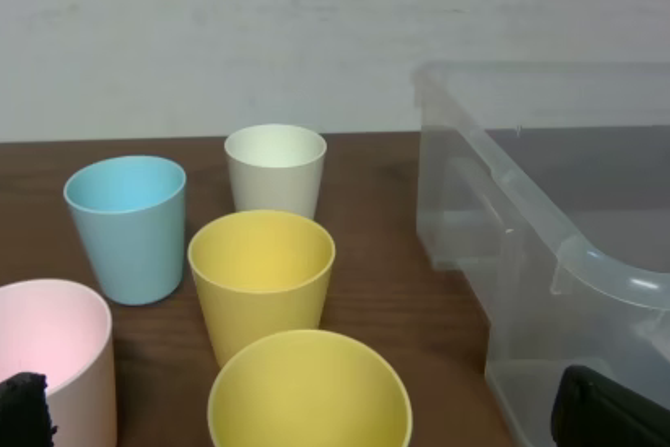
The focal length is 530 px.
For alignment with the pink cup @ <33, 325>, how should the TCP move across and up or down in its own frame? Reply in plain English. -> Aligning the claw with the pink cup @ <33, 325> in the end effector's frame takes 0.126 m to the left and 0.092 m down.
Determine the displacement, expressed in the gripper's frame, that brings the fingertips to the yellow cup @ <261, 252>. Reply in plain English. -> Measured from the fingertips in the gripper's frame, the yellow cup @ <261, 252> lies 0.018 m to the left, 0.090 m down and 0.203 m forward.
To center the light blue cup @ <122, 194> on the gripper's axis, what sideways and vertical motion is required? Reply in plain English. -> It's 0.116 m to the left and 0.078 m down in the gripper's frame.
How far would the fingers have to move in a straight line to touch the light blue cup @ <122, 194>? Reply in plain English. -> My estimate: 0.295 m.
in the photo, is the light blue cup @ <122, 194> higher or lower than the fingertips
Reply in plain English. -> The light blue cup @ <122, 194> is higher in the photo.
